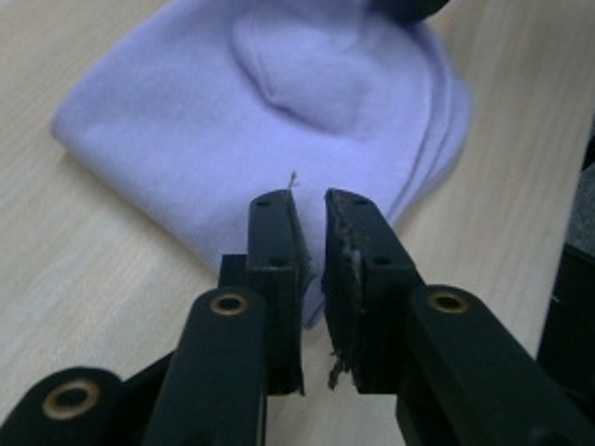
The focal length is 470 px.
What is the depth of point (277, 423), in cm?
10.8
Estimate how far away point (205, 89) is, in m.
0.119
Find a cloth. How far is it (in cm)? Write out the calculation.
Location: (289, 100)
Endpoints: (158, 11), (396, 220)
Span in pixels = sqrt((396 - 158)**2 + (220 - 11)**2) = 317 px
True span ~ 7.9 cm
Depth = focal length * true span / span in pixels = 470 * 7.9 / 317 = 11.7 cm
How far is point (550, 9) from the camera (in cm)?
20.1
